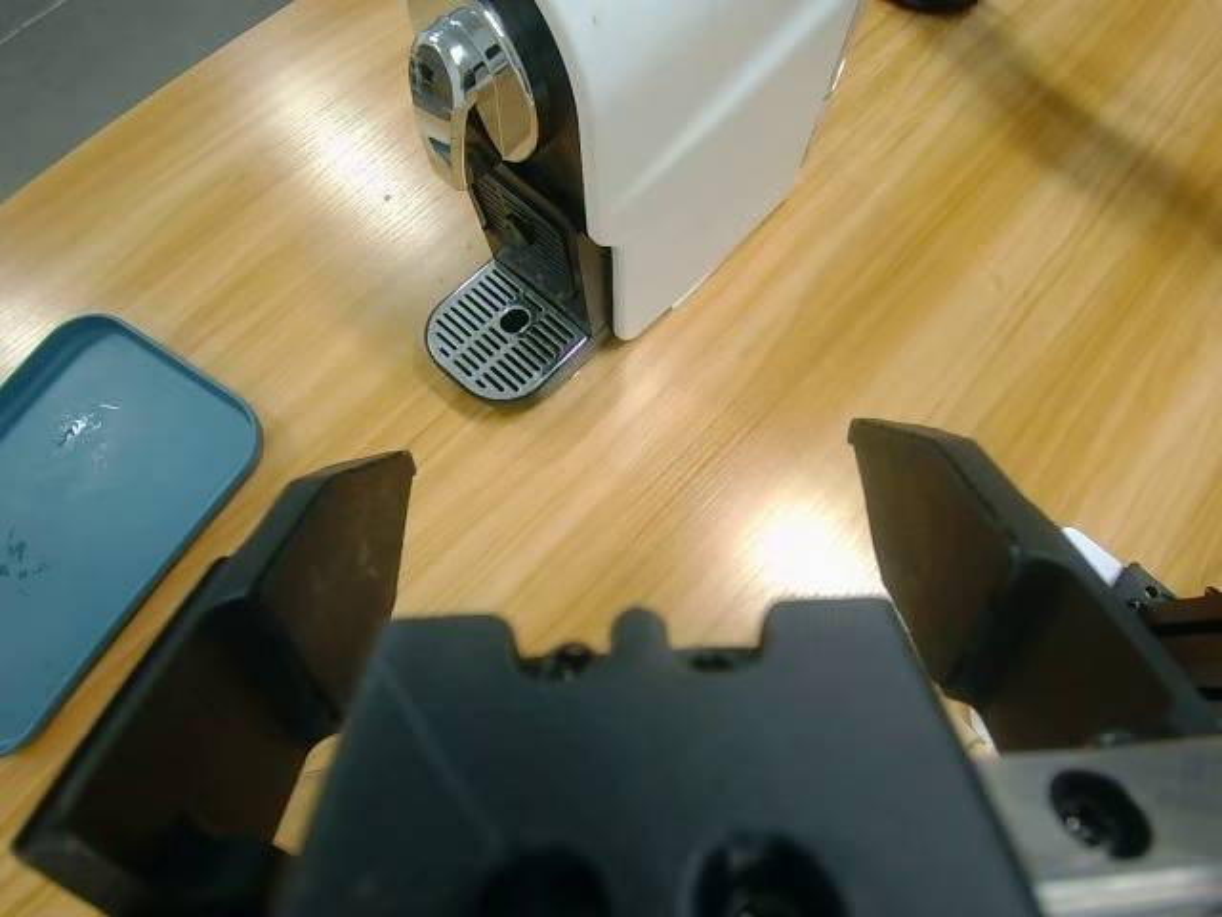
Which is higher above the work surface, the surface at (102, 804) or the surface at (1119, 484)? the surface at (102, 804)
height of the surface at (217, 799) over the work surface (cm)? 24.7 cm
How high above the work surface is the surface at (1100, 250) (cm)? 0.0 cm
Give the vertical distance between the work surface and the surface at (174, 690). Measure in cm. 25.6 cm
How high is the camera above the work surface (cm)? 32.7 cm
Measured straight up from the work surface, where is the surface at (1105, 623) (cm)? 26.0 cm
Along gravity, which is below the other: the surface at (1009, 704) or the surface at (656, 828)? the surface at (1009, 704)
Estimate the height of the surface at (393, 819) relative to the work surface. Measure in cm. 27.7 cm
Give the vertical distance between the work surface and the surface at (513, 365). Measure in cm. 2.5 cm
